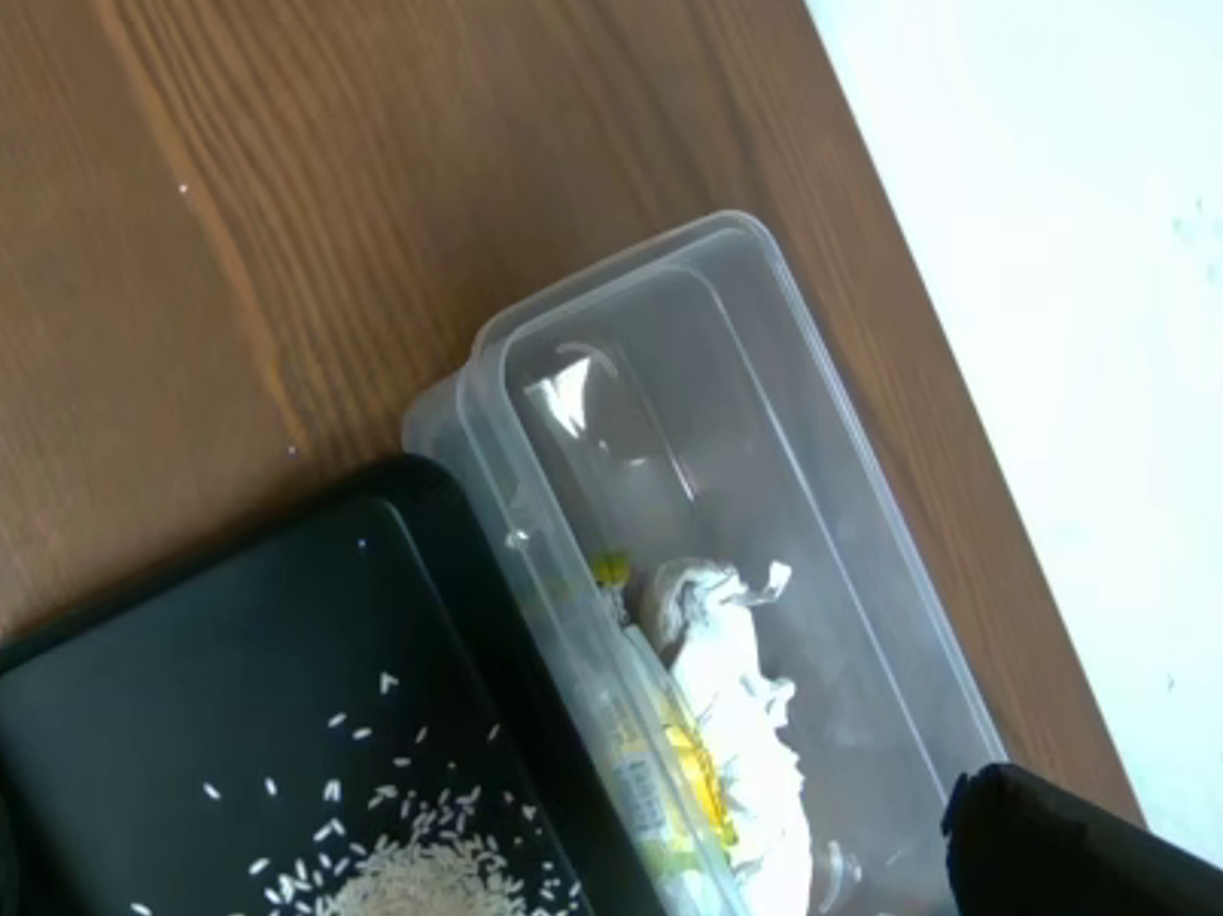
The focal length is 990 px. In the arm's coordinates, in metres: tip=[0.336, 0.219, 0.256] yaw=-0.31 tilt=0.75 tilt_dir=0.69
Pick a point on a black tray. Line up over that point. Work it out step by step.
Black tray: pixel (171, 695)
Where the gripper would land: (107, 681)
Gap right in the image ≈ 0.020 m
Gap up in the image ≈ -0.005 m
Image right, in the arm's axes = (cos(yaw), sin(yaw)) = (cos(-0.31), sin(-0.31)) = (0.952, -0.305)
Image up, in the arm's axes = (-sin(yaw), cos(yaw)) = (0.305, 0.952)
Move = gap right · image right + gap up · image up = 0.020 · (0.952, -0.305) + (-0.005) · (0.305, 0.952) = (0.018, -0.011) m
New position = tip + move = (0.336, 0.219) + (0.018, -0.011) = (0.354, 0.208) m
Length of the move = √(0.018² + (-0.011)²) = 0.021 m
Lined up already (within 0.02 m)? 0.021 ≥ 0.02, so no
